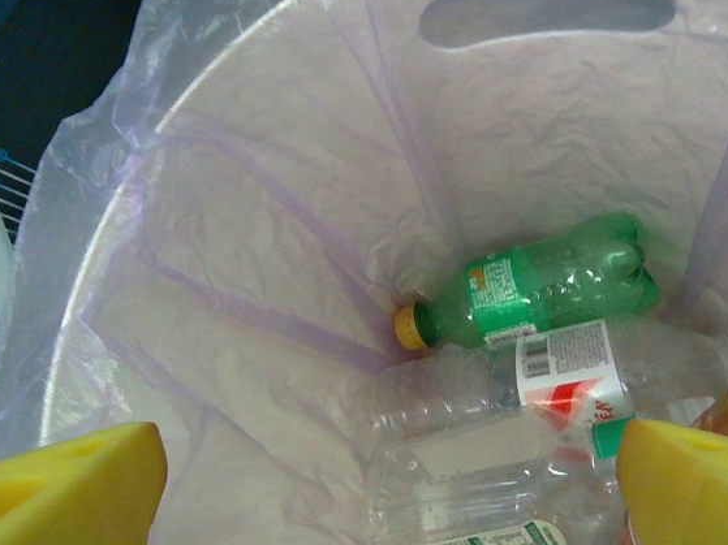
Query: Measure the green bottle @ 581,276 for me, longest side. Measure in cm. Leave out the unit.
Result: 15.7
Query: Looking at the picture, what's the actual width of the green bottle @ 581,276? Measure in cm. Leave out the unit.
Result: 5.2
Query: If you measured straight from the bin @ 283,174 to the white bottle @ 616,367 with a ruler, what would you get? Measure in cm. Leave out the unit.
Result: 18.4
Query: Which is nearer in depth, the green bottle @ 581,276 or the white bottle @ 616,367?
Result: white bottle
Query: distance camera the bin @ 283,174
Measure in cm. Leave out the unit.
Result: 23.2
